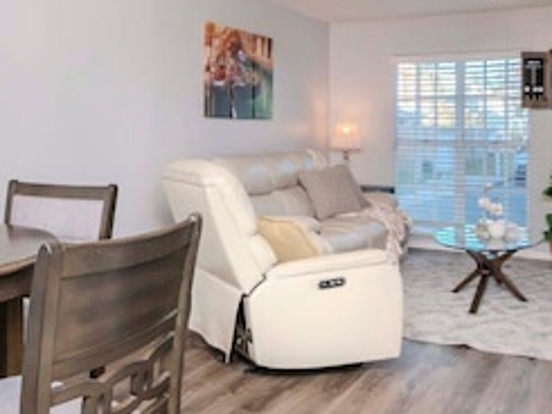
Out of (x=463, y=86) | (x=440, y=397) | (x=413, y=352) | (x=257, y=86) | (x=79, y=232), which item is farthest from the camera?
(x=463, y=86)

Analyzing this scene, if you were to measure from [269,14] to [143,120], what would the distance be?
221 cm

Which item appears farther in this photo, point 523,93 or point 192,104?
point 523,93

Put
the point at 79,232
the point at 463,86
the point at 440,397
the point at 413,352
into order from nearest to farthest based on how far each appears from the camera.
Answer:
1. the point at 79,232
2. the point at 440,397
3. the point at 413,352
4. the point at 463,86

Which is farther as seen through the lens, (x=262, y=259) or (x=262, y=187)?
(x=262, y=187)

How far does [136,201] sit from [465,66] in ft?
13.4

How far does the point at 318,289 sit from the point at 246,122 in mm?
2555

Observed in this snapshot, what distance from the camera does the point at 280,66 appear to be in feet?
20.6

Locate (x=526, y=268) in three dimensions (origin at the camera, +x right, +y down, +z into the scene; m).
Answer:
(2.09, 0.49, 6.51)

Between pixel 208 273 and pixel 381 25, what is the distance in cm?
442

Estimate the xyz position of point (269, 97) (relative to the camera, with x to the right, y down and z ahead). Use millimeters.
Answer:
(-77, -966, 6065)

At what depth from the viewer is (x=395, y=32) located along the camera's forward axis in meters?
7.23

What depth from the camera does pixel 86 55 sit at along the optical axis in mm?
3726

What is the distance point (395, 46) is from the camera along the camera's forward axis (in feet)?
23.8

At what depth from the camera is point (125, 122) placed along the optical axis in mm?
4106

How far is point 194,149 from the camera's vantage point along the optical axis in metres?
4.91

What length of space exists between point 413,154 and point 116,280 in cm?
640

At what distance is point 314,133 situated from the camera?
23.5 ft

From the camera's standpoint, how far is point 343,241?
16.0 feet

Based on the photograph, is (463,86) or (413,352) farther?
(463,86)

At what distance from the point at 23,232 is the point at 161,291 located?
0.75m

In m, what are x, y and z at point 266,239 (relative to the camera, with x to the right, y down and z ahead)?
(-0.06, 0.16, 3.64)

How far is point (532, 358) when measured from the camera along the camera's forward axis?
155 inches
